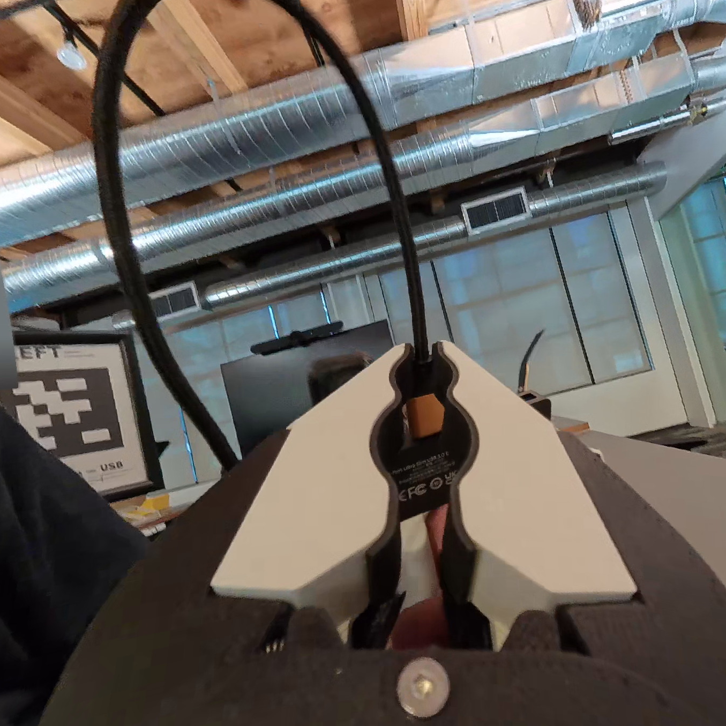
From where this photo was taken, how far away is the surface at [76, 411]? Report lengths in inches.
About 32.2 inches
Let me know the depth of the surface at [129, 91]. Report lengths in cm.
About 322.8 centimetres
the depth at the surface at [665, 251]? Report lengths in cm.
About 451.2 centimetres
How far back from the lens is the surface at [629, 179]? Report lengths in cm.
About 435.1 centimetres
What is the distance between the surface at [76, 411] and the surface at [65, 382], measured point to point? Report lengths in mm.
About 52 millimetres
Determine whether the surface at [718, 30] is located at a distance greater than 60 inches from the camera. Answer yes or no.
Yes
